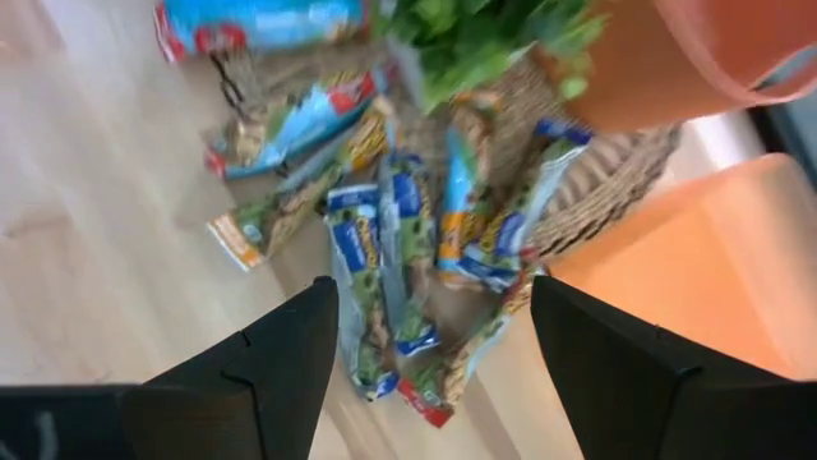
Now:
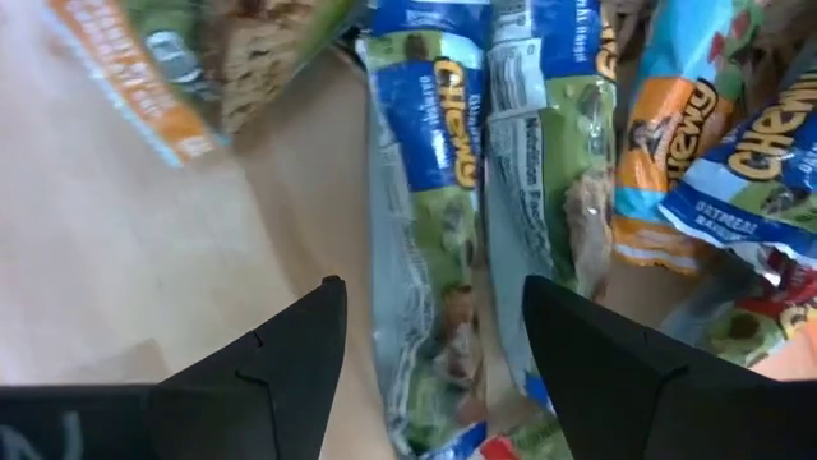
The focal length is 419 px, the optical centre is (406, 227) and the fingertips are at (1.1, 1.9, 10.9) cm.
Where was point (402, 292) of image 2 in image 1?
[351, 316]
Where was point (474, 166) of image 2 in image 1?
[375, 259]
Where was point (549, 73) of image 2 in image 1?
[401, 216]
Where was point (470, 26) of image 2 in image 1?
[369, 200]
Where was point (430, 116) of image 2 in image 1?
[355, 242]
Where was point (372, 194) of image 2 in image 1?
[334, 274]
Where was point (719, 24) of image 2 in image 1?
[467, 190]
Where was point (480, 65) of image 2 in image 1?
[375, 215]
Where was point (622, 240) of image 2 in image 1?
[447, 281]
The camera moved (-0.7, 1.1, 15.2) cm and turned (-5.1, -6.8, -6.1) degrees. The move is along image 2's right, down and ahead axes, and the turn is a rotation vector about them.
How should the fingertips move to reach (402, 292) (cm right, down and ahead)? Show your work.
Same point in image 1: (351, 316)
Lens distortion: small, but the point shifts too little to triangulate reliably
Depth ~ 11.3 cm
Right of the camera = (x - centre x) * depth / focal length = (402 - 406) * 11.3 / 419 = -0.1 cm
Down from the camera = (y - centre y) * depth / focal length = (292 - 227) * 11.3 / 419 = 1.8 cm
Offset = (right, down, depth) - fingertips = (-0.1, 1.8, 11.3) - (1.1, 1.9, 10.9) = (-1.2, -0.1, 0.4) cm
Would the fingertips close on that exact spot? yes
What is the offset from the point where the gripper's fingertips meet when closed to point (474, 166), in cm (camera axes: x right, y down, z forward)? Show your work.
Same point in image 1: (375, 259)
Lens distortion: small
With the camera's turn undone = (375, 259) rotated by (5.1, 6.8, 6.1) degrees = (424, 221)
Disparity in y = 221 - 166 = 55 px
Pixels from centre = 221 - 227 = -6 px
Depth = (focal length * move down - pixels from centre * move ahead) / disparity = (419 * 1.1 - (-6) * 15.2) / 55 = (460.9 - (-91.2)) / 55 = 552.1 / 55 = 10.0 cm
Right of the camera = (x - centre x) * depth / focal length = (474 - 406) * 10.0 / 419 = 1.6 cm
Down from the camera = (y - centre y) * depth / focal length = (166 - 227) * 10.0 / 419 = -1.5 cm
Offset = (right, down, depth) - fingertips = (1.6, -1.5, 10.0) - (1.1, 1.9, 10.9) = (0.5, -3.4, -0.9) cm
Would the fingertips close on that exact spot? no
